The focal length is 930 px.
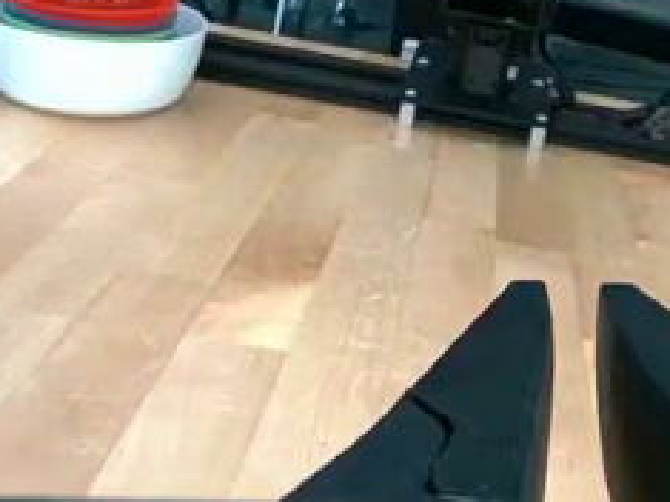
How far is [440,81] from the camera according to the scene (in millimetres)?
758

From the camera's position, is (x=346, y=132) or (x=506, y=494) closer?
(x=506, y=494)

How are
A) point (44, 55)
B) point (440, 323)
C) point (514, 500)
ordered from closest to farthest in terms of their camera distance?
point (514, 500) < point (440, 323) < point (44, 55)

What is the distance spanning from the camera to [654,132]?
74.2 cm

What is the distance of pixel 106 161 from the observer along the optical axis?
0.599 m

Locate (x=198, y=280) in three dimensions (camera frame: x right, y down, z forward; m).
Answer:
(-0.066, 0.014, 0.483)

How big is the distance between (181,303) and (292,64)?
395 millimetres

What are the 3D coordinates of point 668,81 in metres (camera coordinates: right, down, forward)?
(0.410, -0.207, 1.076)

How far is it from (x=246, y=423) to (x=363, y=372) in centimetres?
6.5

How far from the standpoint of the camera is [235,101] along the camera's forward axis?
0.740 m

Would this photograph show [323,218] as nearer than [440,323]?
No

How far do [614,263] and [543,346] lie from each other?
50.2 centimetres

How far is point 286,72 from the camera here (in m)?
0.779

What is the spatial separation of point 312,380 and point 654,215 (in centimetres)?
33.5

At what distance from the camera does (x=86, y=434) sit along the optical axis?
37.2 centimetres

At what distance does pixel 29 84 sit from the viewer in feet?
2.115

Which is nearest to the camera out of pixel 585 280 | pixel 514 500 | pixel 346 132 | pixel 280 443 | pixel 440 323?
pixel 514 500

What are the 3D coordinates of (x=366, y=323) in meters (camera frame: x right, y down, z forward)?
(0.017, 0.035, 0.464)

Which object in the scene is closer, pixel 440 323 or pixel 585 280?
pixel 440 323

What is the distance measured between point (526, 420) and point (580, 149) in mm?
709

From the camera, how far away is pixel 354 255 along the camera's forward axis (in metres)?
0.528

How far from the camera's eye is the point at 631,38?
1.069 m

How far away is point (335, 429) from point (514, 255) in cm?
20.8
